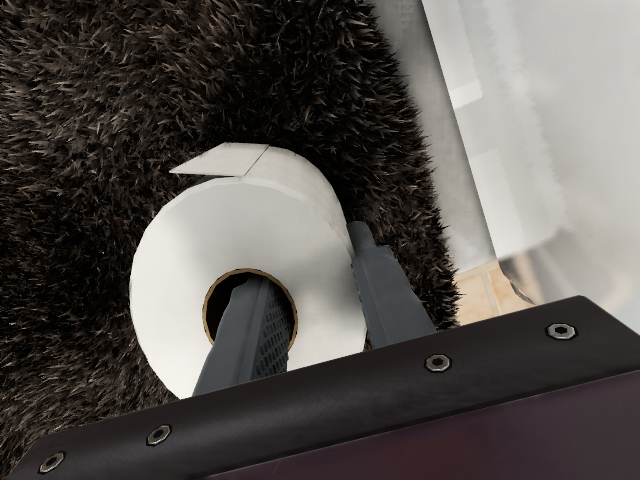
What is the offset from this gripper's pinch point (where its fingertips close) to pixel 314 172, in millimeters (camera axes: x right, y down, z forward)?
(-1, -43, 15)

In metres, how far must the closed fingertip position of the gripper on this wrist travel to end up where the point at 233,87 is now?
0.10

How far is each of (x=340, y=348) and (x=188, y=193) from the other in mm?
82

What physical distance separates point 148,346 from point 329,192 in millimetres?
104

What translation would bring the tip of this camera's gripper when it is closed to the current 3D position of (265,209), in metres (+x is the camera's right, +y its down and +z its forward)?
(-0.017, -0.019, -0.051)

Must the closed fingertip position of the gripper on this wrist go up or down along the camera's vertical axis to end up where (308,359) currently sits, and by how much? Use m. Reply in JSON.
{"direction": "down", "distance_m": 0.040}

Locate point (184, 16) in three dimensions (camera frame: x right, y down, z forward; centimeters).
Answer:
(-7.0, -11.6, 20.3)

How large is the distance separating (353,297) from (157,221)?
7.5 cm

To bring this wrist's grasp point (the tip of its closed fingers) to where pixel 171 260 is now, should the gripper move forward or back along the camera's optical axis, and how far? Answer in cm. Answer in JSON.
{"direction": "back", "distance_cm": 4.6}

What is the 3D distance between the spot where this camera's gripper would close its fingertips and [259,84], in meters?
0.10

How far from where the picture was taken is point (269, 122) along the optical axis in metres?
0.21

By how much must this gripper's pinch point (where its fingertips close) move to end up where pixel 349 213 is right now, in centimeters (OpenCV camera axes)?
(2.0, -2.5, 5.8)

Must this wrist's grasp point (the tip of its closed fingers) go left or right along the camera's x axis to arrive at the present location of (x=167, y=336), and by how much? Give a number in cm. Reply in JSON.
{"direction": "left", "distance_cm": 5.7}

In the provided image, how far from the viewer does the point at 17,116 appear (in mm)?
210

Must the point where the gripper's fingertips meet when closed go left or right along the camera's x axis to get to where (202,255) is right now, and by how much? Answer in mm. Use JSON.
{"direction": "left", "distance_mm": 40}

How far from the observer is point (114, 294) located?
246mm

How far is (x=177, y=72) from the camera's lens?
20.3cm

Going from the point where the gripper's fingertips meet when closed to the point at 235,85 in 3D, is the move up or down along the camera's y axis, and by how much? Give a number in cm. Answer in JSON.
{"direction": "up", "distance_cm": 9.0}

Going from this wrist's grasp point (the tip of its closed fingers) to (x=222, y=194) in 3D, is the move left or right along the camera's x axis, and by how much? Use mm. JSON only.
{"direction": "left", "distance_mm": 31}

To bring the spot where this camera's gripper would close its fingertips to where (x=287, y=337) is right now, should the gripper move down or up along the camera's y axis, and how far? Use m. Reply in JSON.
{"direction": "down", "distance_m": 0.029}
